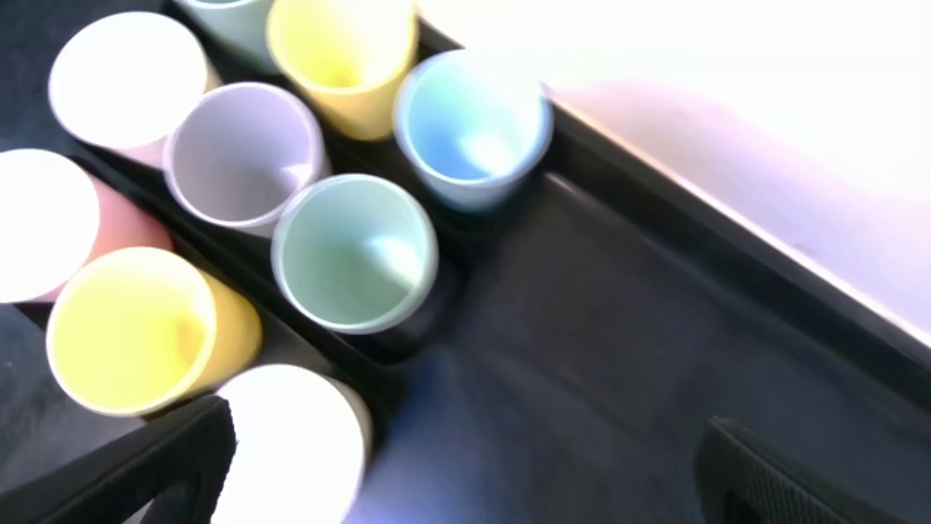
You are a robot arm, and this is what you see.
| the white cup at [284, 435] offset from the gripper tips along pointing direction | 3.2 inches |
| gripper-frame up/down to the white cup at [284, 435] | Down by 3.6 inches |
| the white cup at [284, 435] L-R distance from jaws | Left by 3.2 inches |
